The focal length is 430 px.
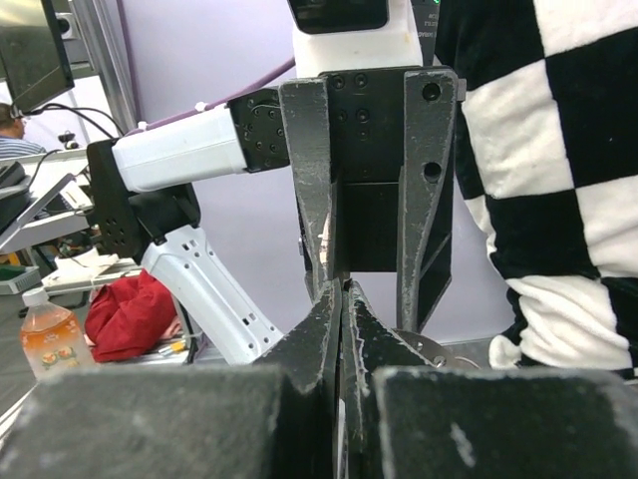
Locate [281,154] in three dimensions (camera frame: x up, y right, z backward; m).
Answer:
(0.061, -0.026, -0.313)

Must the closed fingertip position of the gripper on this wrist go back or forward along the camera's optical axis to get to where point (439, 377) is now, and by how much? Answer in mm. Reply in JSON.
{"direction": "back", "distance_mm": 117}

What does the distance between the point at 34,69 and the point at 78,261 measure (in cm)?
81.9

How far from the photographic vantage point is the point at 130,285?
39.06 inches

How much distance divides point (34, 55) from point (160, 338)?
53.1 cm

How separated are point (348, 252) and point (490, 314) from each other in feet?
2.033

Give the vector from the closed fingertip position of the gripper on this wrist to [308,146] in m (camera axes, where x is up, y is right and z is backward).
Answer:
(0.057, -0.012, -0.037)

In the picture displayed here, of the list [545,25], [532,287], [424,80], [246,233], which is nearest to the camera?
[424,80]

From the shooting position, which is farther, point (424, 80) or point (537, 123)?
point (537, 123)

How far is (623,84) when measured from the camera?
417mm

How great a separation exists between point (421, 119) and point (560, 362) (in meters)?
0.505

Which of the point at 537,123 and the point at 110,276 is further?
the point at 110,276

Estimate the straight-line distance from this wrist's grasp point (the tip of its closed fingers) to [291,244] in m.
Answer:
0.617

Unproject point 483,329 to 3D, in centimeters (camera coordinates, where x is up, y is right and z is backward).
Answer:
(-16.3, 29.8, -75.8)

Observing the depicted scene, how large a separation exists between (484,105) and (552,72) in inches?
3.20

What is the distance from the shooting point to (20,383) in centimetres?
242.0

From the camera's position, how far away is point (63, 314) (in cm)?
70.8

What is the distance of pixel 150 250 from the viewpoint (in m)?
0.456

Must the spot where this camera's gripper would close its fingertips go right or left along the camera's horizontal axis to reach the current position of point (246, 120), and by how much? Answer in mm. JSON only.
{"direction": "left", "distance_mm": 61}

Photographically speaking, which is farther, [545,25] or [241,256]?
[241,256]

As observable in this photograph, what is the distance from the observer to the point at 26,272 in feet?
12.199

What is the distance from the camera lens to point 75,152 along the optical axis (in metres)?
0.542

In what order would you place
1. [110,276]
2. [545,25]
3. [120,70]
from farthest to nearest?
[110,276]
[120,70]
[545,25]

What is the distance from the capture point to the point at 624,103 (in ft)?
1.387

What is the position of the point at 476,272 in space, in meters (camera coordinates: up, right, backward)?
(-0.058, 0.273, -0.731)

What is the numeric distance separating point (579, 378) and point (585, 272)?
0.576 meters

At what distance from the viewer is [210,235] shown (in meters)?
0.773
